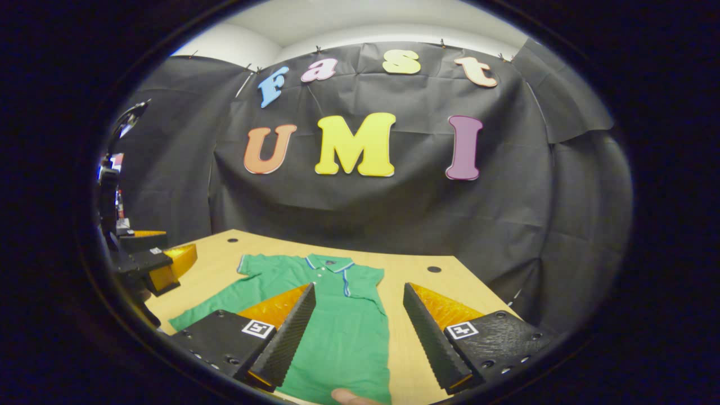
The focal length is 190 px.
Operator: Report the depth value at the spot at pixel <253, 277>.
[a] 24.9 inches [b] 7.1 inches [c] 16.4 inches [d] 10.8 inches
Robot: [c] 16.4 inches
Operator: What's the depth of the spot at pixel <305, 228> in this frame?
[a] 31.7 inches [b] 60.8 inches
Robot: [a] 31.7 inches
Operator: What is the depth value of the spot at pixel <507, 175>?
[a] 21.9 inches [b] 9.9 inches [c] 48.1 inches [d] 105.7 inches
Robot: [a] 21.9 inches
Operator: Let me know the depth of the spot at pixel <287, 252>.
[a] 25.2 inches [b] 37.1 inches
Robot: [a] 25.2 inches
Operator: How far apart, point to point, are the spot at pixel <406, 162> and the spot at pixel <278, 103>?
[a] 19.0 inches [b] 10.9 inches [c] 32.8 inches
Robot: [c] 32.8 inches
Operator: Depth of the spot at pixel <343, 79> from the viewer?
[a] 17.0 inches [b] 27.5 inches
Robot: [b] 27.5 inches
